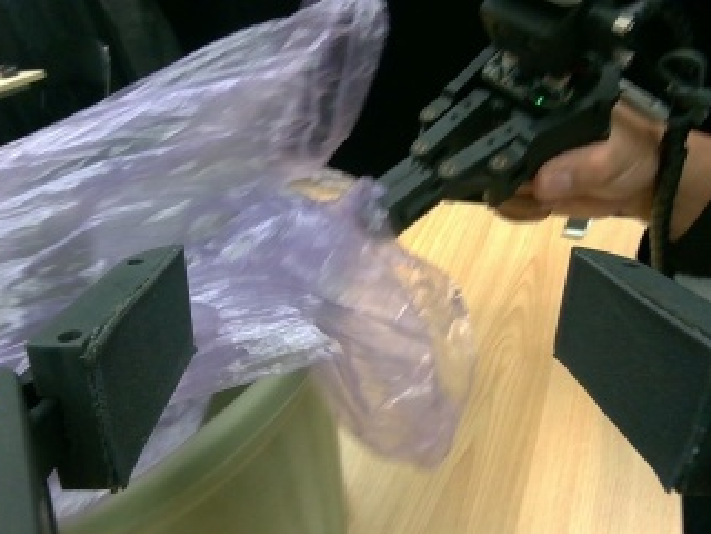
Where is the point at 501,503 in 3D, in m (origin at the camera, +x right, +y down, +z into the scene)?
(0.090, 0.148, 0.304)

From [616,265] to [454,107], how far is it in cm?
17.2

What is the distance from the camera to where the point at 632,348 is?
0.265 feet

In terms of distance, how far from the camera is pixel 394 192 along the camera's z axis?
0.756 ft

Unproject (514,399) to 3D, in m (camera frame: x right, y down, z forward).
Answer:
(0.118, 0.099, 0.365)

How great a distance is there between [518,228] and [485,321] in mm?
158

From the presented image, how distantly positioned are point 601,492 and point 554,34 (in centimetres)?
26.4

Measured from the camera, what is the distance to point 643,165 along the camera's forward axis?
0.246 metres

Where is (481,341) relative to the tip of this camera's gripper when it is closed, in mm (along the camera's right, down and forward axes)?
(102, 62, 307)

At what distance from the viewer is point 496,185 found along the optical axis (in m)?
0.224

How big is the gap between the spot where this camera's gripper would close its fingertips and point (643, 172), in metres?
0.202

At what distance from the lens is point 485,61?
0.796 feet

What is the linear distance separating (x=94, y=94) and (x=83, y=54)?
0.151 metres

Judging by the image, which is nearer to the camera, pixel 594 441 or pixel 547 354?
pixel 594 441

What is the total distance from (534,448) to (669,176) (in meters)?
0.191

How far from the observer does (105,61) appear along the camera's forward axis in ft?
5.790

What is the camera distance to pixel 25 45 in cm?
174.6

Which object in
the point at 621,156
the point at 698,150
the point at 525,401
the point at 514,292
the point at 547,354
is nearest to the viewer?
the point at 621,156

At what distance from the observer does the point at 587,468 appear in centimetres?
31.5

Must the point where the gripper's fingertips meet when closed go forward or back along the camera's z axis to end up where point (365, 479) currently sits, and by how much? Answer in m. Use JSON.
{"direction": "forward", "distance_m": 0.217}

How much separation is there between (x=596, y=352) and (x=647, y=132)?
0.201 metres

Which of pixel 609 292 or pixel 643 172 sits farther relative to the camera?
pixel 643 172

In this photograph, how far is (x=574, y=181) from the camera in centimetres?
22.8

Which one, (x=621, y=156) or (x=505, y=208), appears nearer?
(x=621, y=156)

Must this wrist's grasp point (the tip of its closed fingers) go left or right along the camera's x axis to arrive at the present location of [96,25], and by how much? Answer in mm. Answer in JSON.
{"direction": "left", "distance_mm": 955}

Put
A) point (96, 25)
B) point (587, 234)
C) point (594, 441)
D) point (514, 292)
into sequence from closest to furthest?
point (594, 441), point (514, 292), point (587, 234), point (96, 25)

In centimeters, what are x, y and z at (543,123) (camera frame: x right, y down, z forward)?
(8.2, -6.3, 21.6)
